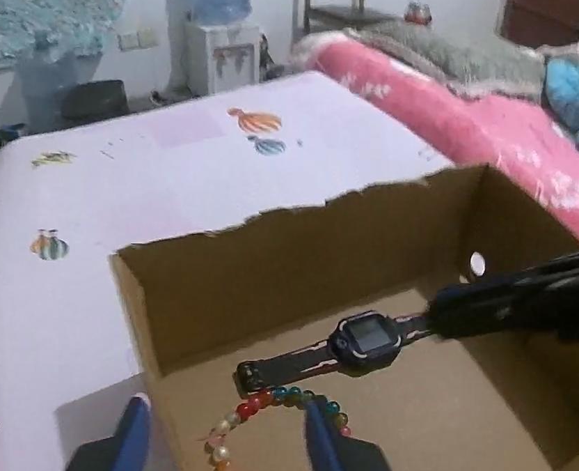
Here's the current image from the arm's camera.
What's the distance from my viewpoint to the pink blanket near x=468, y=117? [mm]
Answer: 602 millimetres
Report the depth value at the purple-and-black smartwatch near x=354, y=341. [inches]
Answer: 12.2 inches
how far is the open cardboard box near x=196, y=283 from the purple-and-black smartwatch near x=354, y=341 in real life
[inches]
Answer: 5.0 inches
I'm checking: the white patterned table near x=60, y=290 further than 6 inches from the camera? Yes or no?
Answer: yes
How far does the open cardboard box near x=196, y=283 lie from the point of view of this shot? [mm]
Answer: 258 millimetres
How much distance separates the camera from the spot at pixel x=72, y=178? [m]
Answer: 0.481 metres
